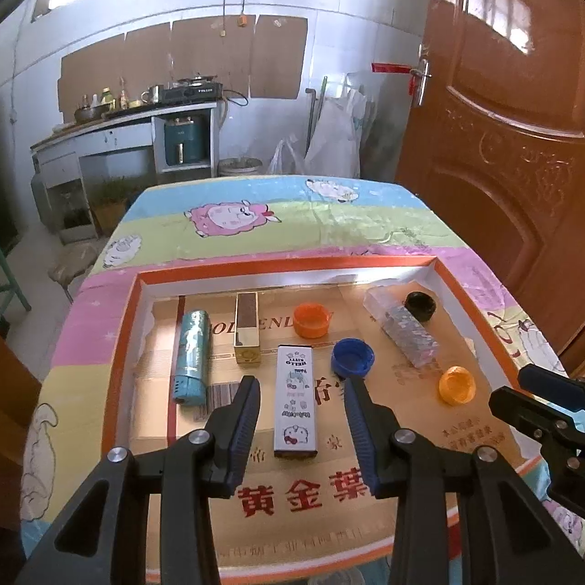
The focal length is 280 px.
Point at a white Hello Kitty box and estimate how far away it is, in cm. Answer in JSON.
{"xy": [295, 402], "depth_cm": 16.4}
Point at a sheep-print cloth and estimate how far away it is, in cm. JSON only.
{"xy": [261, 219], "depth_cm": 36.0}
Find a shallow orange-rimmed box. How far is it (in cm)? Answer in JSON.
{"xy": [117, 352], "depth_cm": 15.9}
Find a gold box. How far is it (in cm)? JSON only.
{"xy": [247, 327], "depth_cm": 19.7}
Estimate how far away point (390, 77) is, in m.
1.201
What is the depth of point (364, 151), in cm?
138.7
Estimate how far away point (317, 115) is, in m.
1.556
